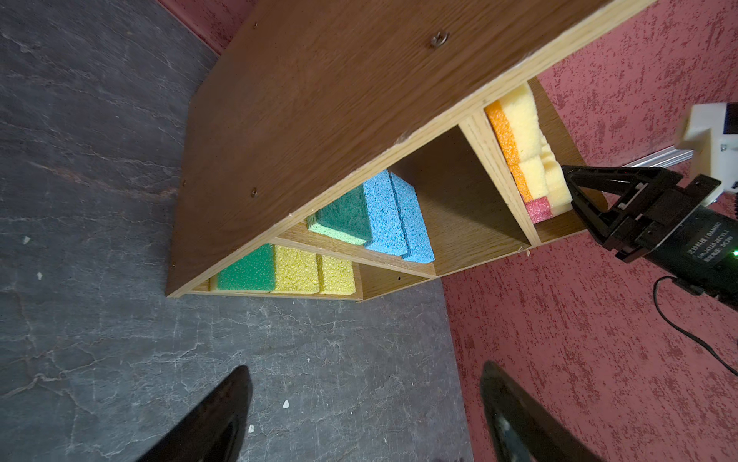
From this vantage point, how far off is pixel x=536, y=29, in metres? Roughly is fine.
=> I'd say 0.10 metres.
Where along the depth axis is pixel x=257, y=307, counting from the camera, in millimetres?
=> That's 348 millimetres.
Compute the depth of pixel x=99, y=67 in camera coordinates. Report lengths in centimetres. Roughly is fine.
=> About 30 centimetres from the camera.
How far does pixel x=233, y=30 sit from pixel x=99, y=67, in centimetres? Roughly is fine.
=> ~22 centimetres
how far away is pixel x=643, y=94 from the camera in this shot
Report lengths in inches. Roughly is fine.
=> I'd say 22 inches.
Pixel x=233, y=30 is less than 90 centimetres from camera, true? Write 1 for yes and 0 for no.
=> 1
